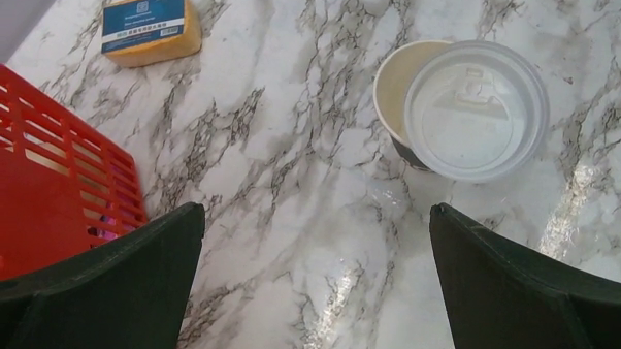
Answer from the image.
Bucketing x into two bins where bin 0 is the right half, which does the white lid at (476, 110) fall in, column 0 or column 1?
Column 0.
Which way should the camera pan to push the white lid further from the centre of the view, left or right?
Left.
